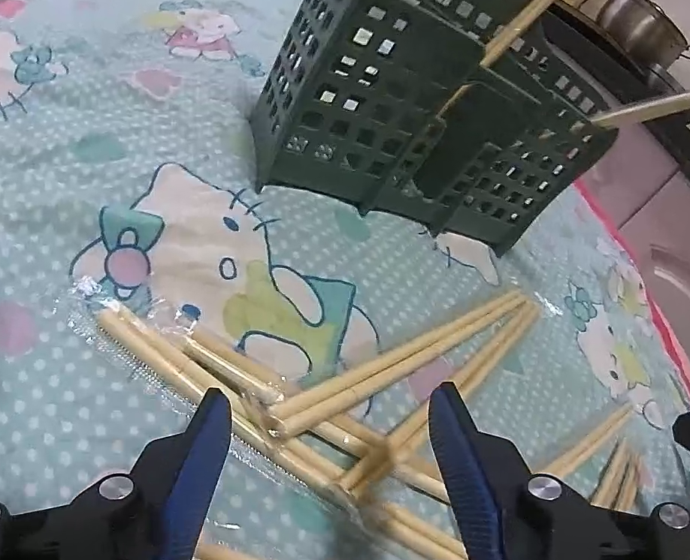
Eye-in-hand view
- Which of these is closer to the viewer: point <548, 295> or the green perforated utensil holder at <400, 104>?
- The green perforated utensil holder at <400, 104>.
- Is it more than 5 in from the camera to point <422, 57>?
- Yes.
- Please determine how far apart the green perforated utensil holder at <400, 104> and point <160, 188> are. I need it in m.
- ~0.108 m.
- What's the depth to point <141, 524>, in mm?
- ~66 mm.
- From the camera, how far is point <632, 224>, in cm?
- ~57.7 cm.
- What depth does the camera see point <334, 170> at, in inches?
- ~8.6 in.
